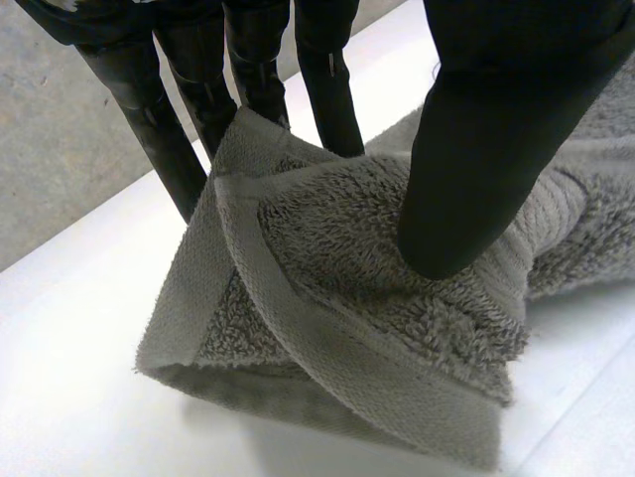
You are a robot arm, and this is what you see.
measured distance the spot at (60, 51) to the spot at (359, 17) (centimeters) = 42.9
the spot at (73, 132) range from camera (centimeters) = 48.4
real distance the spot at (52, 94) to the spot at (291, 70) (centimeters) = 32.0
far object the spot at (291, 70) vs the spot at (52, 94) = spot at (291, 70)
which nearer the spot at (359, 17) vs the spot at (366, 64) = spot at (366, 64)
